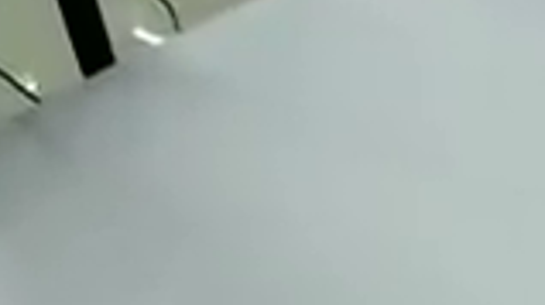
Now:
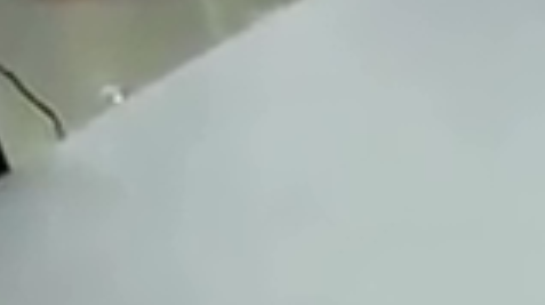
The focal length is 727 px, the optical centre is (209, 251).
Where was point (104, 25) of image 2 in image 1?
out of view
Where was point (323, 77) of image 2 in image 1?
[470, 9]
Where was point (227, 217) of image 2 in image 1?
[354, 158]
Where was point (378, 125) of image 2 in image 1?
[529, 77]
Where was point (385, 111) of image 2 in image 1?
[537, 62]
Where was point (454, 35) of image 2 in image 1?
out of view
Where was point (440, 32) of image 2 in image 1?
out of view
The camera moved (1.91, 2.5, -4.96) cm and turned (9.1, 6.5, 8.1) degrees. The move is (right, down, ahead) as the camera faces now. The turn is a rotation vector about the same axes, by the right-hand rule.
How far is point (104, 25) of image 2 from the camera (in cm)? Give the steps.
In image 1: out of view, so can't triangulate
Depth ~ 383.4 cm
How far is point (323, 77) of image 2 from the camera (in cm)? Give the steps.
In image 1: (470, 9)
Lens distortion: too large to triangulate
Depth ~ 59.5 cm
